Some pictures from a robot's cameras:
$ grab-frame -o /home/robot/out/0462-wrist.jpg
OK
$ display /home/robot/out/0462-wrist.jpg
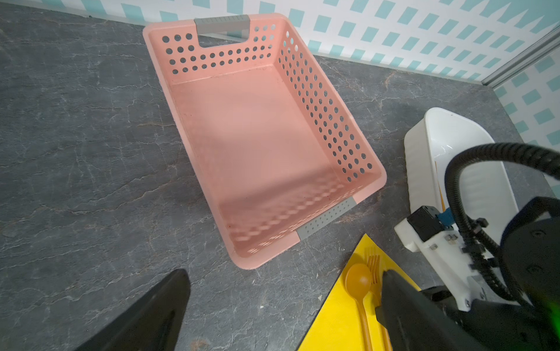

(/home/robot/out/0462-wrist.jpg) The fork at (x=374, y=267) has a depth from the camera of 0.28 metres.
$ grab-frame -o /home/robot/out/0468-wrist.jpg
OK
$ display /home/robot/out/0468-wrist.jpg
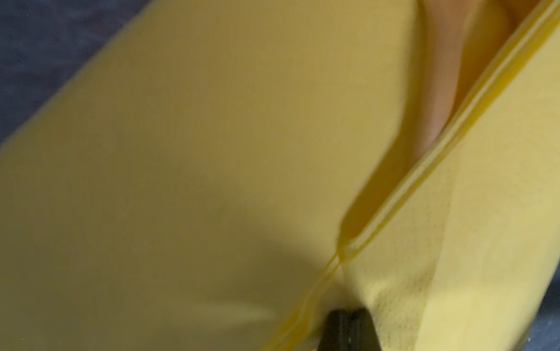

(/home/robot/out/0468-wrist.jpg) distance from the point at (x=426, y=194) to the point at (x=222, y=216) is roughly 0.05 metres
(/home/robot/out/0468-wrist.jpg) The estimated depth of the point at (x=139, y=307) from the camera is 0.08 metres.
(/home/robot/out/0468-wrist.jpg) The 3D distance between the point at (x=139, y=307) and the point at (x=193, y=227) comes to 0.02 metres.
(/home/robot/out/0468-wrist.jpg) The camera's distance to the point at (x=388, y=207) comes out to 0.08 metres.
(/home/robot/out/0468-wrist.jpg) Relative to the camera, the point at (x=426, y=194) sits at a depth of 0.07 metres.
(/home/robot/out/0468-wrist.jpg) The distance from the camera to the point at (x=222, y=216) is 0.07 metres.
